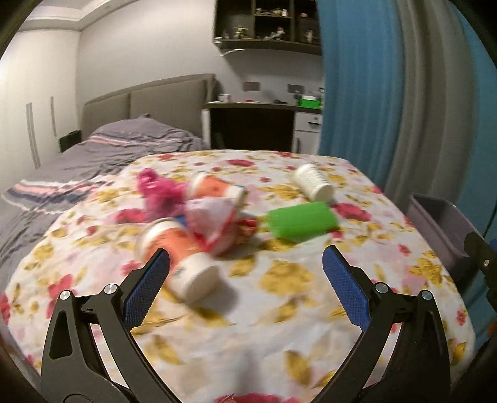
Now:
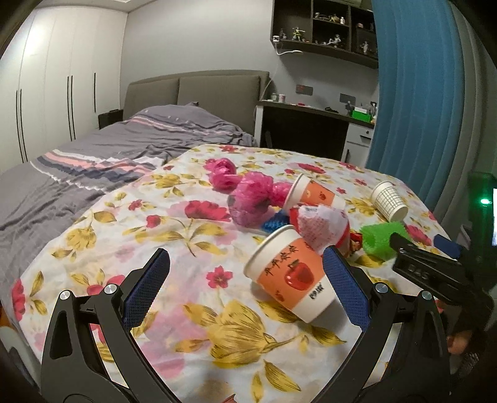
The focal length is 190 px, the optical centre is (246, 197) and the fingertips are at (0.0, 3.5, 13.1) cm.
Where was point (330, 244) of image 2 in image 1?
[214, 231]
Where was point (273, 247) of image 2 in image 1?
[149, 237]
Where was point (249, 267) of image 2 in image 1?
[139, 255]
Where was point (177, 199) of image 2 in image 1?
[112, 210]
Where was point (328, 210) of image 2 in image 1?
[211, 201]
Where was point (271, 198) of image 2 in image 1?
[173, 197]
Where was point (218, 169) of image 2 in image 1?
[141, 179]
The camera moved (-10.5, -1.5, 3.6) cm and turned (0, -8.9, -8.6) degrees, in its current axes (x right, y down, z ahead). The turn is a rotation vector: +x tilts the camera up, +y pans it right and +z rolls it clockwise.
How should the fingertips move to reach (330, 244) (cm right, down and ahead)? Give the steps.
Same point in image 1: (214, 231)
Lens distortion: too large to triangulate
Estimated depth ≈ 19.9 cm
Right of the camera ≈ 9.7 cm
Down from the camera ≈ 5.4 cm
From the fingertips = (right, down, depth) - fingertips = (9.7, 5.4, 19.9) - (0.0, 3.5, 13.1) = (9.7, 1.9, 6.8) cm
Between the fingers? no
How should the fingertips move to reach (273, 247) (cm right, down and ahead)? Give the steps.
Same point in image 1: (149, 237)
Lens distortion: too large to triangulate
Estimated depth ≈ 15.9 cm
Right of the camera ≈ 2.4 cm
Down from the camera ≈ 4.3 cm
From the fingertips = (right, down, depth) - fingertips = (2.4, 4.3, 15.9) - (0.0, 3.5, 13.1) = (2.4, 0.8, 2.8) cm
Between the fingers? no
